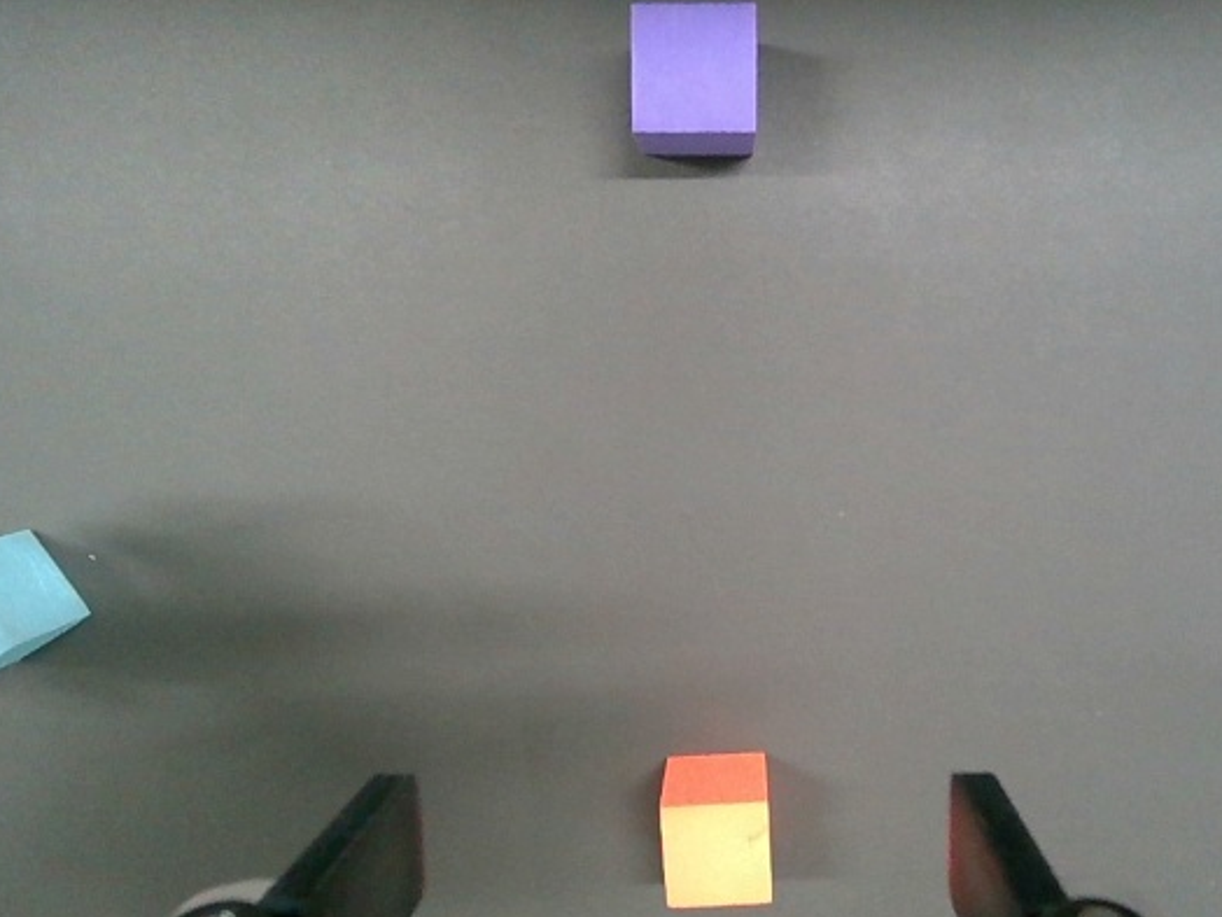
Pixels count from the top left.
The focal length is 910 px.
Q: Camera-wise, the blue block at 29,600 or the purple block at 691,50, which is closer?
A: Should be the purple block.
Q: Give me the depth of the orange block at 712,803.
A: 19.9 inches or so.
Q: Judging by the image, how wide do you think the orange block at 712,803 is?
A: That'd be about 2.4 inches.
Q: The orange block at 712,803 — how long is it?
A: 3.3 inches end to end.
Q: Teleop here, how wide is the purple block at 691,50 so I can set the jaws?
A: Approximately 2.4 inches.
